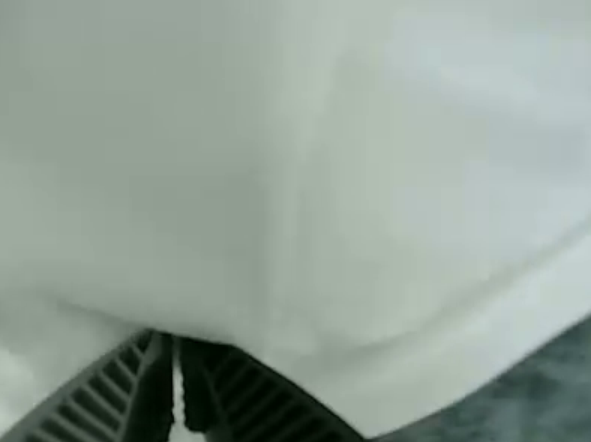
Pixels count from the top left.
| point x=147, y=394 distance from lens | 0.126 m |
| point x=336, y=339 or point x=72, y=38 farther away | point x=336, y=339 |
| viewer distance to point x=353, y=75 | 0.132 m |
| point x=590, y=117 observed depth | 0.142 m |
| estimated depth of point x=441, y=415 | 0.147 m |
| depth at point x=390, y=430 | 0.155 m |
